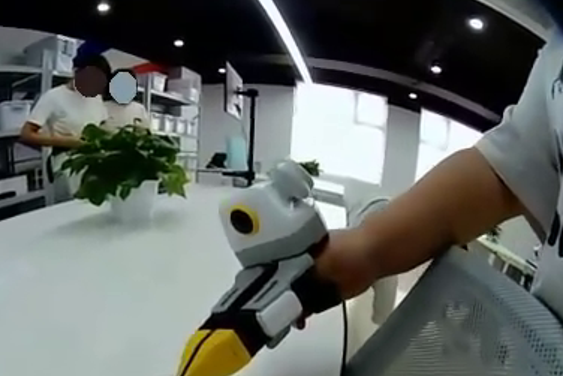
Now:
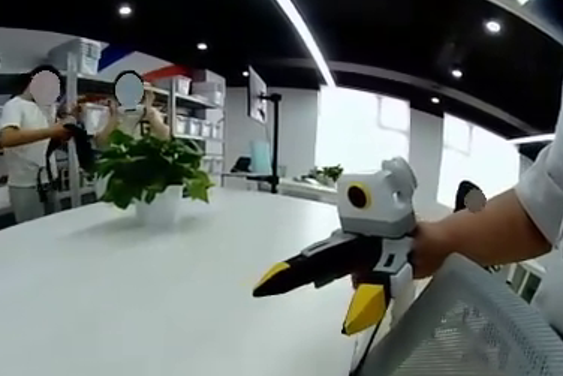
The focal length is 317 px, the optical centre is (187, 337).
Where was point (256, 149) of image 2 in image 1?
[232, 144]
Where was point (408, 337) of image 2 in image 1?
[403, 333]
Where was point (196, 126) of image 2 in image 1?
[171, 123]
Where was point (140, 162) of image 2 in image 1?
[114, 157]
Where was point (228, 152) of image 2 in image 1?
[203, 148]
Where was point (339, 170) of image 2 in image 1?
[314, 165]
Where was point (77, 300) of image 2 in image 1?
[50, 300]
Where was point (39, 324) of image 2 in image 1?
[11, 327]
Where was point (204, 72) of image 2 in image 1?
[180, 69]
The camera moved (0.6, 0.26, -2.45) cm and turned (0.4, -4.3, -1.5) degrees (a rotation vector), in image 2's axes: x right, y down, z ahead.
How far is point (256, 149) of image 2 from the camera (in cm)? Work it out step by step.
Same point in image 1: (232, 144)
Lens distortion: too large to triangulate
Depth by eye ≈ 186.6 cm
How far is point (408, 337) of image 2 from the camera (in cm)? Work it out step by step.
Same point in image 1: (403, 333)
Lens distortion: too large to triangulate
Depth by eye ≈ 28.5 cm
